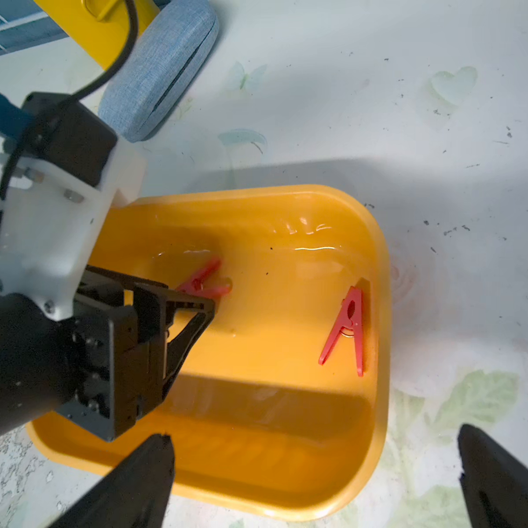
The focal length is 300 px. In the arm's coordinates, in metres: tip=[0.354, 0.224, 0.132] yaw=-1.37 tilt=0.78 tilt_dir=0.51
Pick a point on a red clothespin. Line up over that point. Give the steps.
Red clothespin: at (348, 320)
Spot straight below the gripper: (357, 400)
Gap right in the image ≈ -0.003 m
Gap up in the image ≈ 0.051 m
Image right, in the arm's axes = (cos(yaw), sin(yaw)) = (cos(-1.37), sin(-1.37)) = (0.199, -0.980)
Image up, in the arm's axes = (-sin(yaw), cos(yaw)) = (0.980, 0.199)
Move = gap right * image right + gap up * image up = -0.003 * (0.199, -0.980) + 0.051 * (0.980, 0.199) = (0.049, 0.013) m
New position = tip + move = (0.354, 0.224) + (0.049, 0.013) = (0.403, 0.237) m
Distance to move = sqrt(0.049^2 + 0.013^2) = 0.051 m
Lined up before the move (within 0.02 m)? 0.051 >= 0.02, so no
